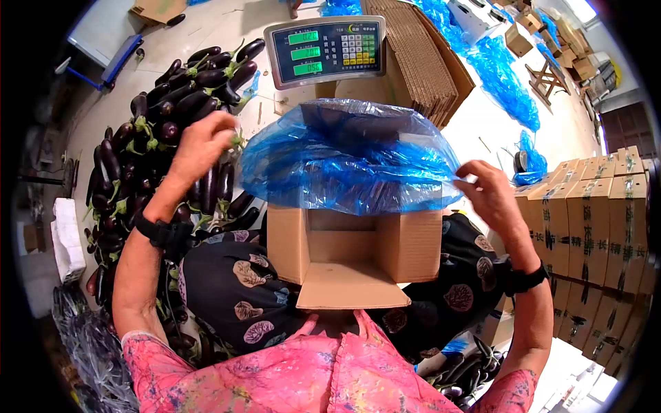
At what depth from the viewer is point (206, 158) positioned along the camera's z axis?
0.774 feet

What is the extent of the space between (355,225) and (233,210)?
0.369m

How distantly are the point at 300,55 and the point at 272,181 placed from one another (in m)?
0.262

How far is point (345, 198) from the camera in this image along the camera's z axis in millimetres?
374

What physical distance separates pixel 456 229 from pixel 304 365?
1.301 ft

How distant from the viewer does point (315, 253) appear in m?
0.567

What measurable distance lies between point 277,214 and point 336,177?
129mm

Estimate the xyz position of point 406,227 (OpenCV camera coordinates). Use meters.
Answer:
(0.121, 0.025, 0.373)

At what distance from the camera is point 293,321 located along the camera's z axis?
0.332m

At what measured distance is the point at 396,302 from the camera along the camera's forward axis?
297 mm

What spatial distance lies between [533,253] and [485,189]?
0.118 meters

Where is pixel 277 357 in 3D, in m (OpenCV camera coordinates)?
(-0.084, 0.194, 0.227)

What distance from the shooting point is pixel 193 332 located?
2.080 feet

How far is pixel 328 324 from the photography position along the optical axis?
0.380 meters

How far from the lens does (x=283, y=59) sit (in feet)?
1.069

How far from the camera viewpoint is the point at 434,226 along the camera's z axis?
370 millimetres

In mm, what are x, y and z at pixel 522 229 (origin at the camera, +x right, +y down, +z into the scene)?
(245, 22, 203)

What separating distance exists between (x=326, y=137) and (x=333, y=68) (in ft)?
0.520
